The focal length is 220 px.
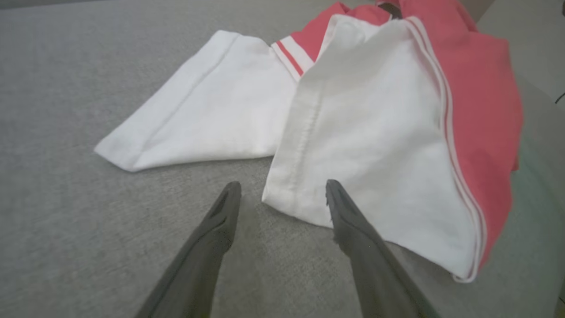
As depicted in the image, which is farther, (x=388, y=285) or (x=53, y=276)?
(x=53, y=276)

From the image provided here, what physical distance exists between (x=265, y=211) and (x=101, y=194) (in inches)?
3.19

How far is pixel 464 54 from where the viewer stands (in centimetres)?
14.2

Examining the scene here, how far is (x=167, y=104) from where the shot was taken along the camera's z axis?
0.139 metres

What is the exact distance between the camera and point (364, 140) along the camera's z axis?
0.121 metres

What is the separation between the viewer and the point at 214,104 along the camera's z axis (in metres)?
0.144

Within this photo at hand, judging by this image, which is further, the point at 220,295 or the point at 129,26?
the point at 129,26

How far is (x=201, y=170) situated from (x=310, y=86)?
7.7 centimetres

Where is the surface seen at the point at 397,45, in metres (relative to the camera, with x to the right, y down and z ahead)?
(0.069, -0.074, 0.127)

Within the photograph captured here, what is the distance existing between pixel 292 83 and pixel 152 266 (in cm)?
13.7

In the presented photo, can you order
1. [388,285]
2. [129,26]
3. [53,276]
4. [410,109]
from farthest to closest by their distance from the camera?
[129,26], [410,109], [53,276], [388,285]

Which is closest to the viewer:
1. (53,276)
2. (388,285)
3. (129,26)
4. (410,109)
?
(388,285)

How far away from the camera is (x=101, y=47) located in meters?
0.151

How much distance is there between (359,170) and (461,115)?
0.249 feet

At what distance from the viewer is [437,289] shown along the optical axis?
4.95 inches

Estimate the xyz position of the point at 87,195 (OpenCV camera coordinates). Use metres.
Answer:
(-0.094, 0.013, 0.100)

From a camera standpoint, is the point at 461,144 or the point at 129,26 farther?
the point at 129,26

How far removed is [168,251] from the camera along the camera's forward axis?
9.7cm

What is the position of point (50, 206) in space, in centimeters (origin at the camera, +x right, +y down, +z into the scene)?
(-10.7, 1.7, 9.4)

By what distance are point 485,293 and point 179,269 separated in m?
0.188

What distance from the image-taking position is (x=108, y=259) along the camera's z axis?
89 millimetres

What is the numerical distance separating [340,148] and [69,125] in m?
0.156

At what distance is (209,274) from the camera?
69mm
